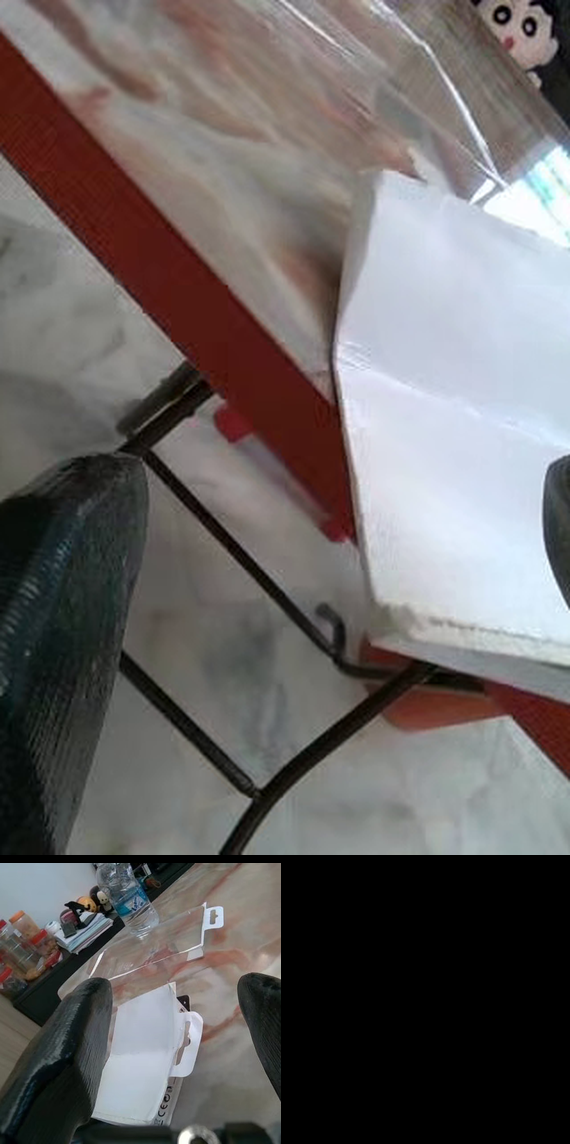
Estimate the camera's range to the card at 141,1055. Use a full sentence.
=> In camera coordinates, the card at 141,1055 has a depth of 19.9 cm.
Estimate the camera's range to the spot at pixel 277,1013. Use a full sentence.
=> In camera coordinates, the spot at pixel 277,1013 has a depth of 6.6 cm.
Estimate the camera's range to the spot at pixel 220,1058. Use a full sentence.
=> In camera coordinates, the spot at pixel 220,1058 has a depth of 15.7 cm.
Estimate the camera's range to the spot at pixel 166,909. Use a full sentence.
=> In camera coordinates, the spot at pixel 166,909 has a depth of 39.9 cm.
Estimate the camera's range to the spot at pixel 278,927. Use a full sentence.
=> In camera coordinates, the spot at pixel 278,927 has a depth of 21.1 cm.
Estimate the camera's range to the spot at pixel 85,1020. Use a full sentence.
=> In camera coordinates, the spot at pixel 85,1020 has a depth of 6.5 cm.
How much greater is the camera distance to the spot at pixel 16,927 than to the spot at pixel 208,988? Use a full sentence.
=> The distance from the camera to the spot at pixel 16,927 exceeds that to the spot at pixel 208,988 by 84.9 cm.
